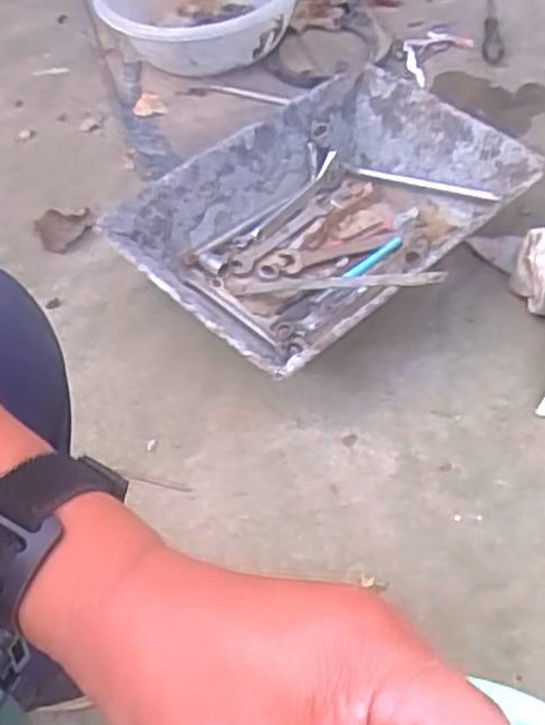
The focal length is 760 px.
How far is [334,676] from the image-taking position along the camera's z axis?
0.203m

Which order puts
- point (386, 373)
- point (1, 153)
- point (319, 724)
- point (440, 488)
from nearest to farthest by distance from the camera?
point (319, 724)
point (440, 488)
point (386, 373)
point (1, 153)

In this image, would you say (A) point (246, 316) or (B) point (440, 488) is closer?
(B) point (440, 488)

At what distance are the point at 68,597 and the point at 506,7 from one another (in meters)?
1.216

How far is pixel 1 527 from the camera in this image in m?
0.228

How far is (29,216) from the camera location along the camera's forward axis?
3.404 feet

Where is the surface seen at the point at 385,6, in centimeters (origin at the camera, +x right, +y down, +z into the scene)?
(17.5, -56.0, 125.1)

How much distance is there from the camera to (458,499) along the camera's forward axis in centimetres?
79.0

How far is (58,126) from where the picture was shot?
1191 mm

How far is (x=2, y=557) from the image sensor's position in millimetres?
224

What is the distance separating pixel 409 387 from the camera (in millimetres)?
881

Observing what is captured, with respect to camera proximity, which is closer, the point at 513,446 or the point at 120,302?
the point at 513,446

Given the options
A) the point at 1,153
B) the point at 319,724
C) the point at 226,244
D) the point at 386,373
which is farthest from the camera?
the point at 1,153

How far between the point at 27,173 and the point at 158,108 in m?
0.223

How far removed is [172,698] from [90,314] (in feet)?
2.608

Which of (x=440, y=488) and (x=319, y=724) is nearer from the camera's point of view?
(x=319, y=724)

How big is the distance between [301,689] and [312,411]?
2.163ft

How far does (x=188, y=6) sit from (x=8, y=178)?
449 mm

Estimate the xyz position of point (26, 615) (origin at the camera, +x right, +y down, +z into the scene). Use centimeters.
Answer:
(-7.6, 7.8, 22.6)

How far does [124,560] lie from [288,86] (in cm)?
106.2

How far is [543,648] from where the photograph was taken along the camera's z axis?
71.0 centimetres

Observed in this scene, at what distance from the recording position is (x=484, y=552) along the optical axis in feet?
2.495

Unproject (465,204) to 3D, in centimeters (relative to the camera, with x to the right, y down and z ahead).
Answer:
(23.8, -19.5, 98.0)
